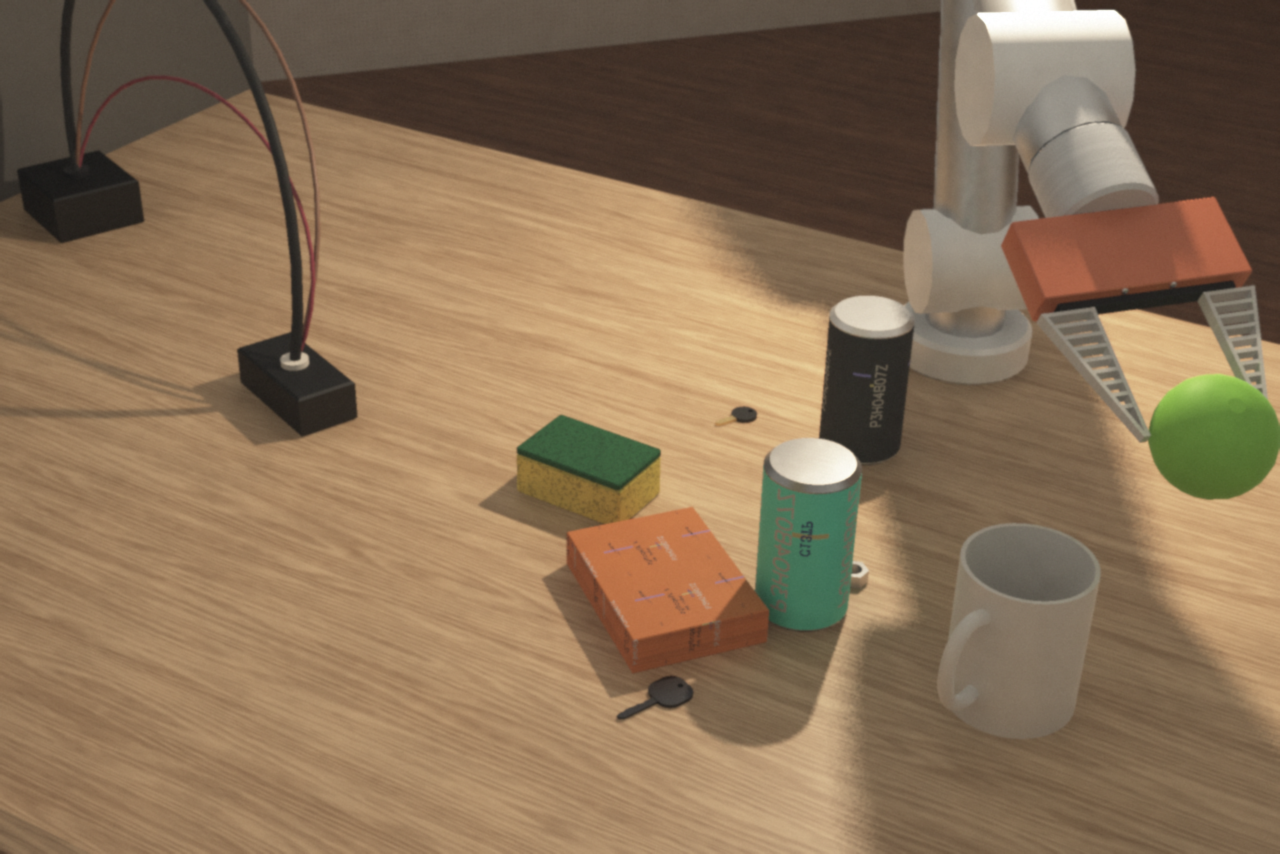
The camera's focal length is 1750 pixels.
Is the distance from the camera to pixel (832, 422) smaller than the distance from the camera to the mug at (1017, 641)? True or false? false
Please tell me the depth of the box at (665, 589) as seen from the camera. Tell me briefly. The box at (665, 589) sits about 3.9 feet away.
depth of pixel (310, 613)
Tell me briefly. 4.0 feet or so.
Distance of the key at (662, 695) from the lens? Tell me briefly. Depth: 3.7 feet.
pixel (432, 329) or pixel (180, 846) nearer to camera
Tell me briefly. Pixel (180, 846) is closer.
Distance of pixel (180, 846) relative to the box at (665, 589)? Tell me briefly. Around 1.2 feet, point to point.
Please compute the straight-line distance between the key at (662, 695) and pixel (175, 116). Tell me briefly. Around 3.7 feet.
